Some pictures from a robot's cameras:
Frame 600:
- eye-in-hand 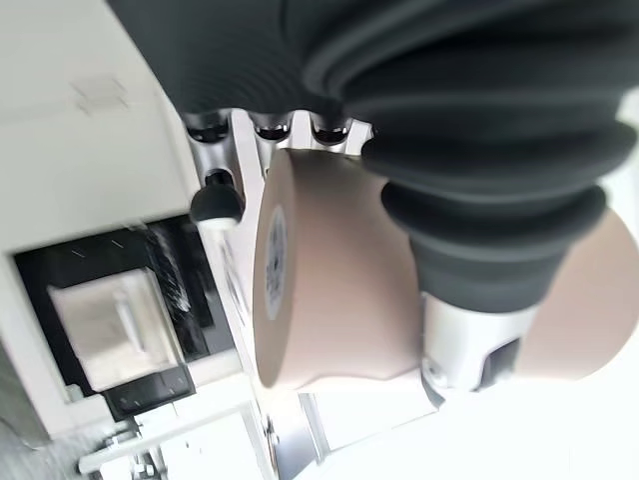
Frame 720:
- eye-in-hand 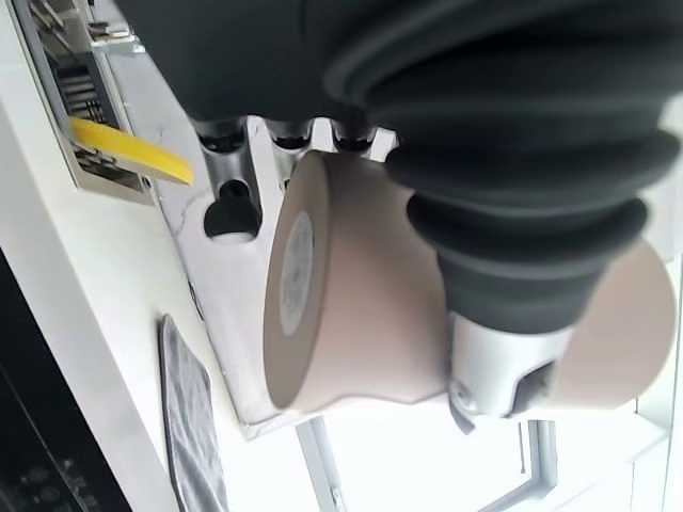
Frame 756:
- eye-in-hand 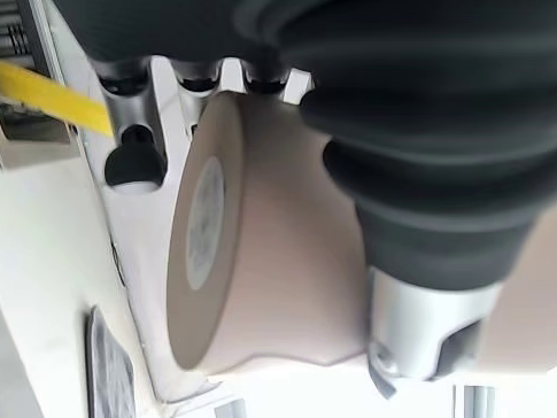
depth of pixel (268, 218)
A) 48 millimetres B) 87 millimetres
B) 87 millimetres
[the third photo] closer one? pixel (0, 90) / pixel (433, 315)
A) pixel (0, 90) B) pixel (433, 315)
B) pixel (433, 315)
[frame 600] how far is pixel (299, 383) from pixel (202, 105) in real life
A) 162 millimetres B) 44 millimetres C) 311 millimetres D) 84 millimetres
D) 84 millimetres
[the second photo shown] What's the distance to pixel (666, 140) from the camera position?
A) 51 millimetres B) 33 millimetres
A) 51 millimetres
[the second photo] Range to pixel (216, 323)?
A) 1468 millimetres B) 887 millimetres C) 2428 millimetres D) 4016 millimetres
B) 887 millimetres
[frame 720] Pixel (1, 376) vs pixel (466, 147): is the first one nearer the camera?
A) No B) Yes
A) No
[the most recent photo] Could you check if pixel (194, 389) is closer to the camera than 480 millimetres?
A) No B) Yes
A) No
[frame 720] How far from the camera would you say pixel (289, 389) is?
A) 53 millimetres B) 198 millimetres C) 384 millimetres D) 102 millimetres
D) 102 millimetres
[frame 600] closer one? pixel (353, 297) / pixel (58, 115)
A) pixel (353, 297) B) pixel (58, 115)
A) pixel (353, 297)
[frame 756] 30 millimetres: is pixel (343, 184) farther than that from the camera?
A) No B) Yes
B) Yes
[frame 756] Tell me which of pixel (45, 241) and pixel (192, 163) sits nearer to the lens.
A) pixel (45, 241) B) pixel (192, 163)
B) pixel (192, 163)
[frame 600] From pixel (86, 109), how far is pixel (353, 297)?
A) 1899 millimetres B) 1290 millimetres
B) 1290 millimetres
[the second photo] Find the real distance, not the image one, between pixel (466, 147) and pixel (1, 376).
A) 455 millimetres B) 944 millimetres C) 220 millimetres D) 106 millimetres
A) 455 millimetres
